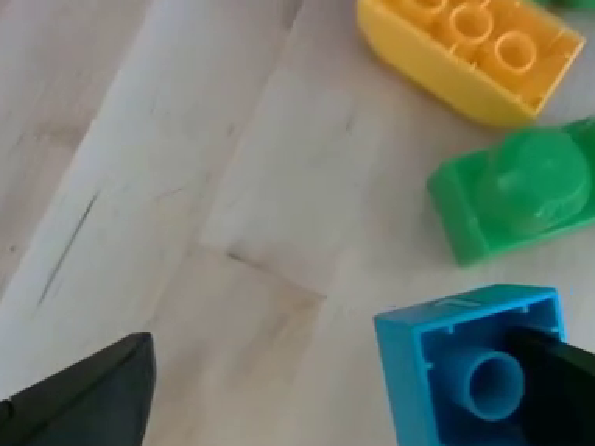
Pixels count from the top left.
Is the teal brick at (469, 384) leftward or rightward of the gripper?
The answer is right.

